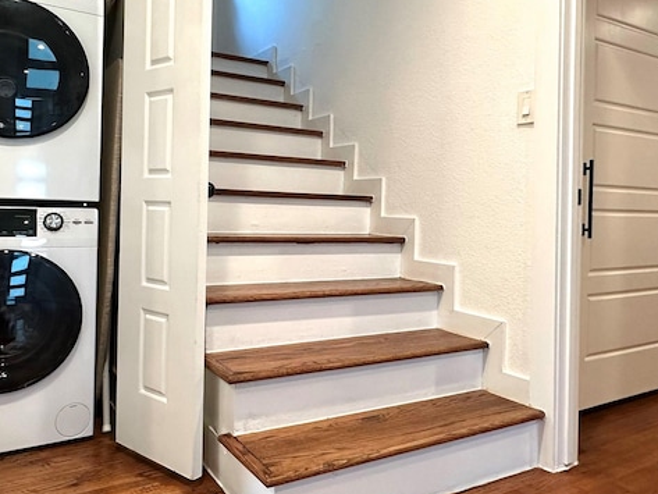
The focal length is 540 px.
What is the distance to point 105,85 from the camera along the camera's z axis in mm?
2329

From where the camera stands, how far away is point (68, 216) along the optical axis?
6.54 feet

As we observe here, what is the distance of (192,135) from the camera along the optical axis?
5.63 ft

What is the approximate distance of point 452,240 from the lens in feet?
7.47

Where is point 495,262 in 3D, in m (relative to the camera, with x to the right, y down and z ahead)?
(0.64, 0.06, 2.06)

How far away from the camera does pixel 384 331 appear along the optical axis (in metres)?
2.23

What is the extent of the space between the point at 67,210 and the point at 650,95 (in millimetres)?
2585

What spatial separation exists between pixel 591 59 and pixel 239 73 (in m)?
2.39

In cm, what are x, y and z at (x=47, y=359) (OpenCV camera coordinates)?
(-99, 39, 196)

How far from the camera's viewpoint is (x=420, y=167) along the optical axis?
8.15 feet

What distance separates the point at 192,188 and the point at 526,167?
1.16 meters

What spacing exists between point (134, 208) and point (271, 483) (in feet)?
3.45

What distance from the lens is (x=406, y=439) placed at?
1648mm

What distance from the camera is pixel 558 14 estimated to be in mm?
1783

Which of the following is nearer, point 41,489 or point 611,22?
point 41,489

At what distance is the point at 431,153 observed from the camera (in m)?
2.41

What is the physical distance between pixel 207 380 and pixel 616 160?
1980 mm

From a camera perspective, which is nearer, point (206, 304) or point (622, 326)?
point (206, 304)

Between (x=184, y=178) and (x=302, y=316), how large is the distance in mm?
669

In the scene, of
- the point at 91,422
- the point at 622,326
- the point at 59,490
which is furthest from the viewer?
the point at 622,326

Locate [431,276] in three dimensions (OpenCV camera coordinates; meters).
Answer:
(0.45, 0.13, 2.37)

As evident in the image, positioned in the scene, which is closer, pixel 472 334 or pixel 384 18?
pixel 472 334

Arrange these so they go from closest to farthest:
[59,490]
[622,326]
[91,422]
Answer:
[59,490] → [91,422] → [622,326]
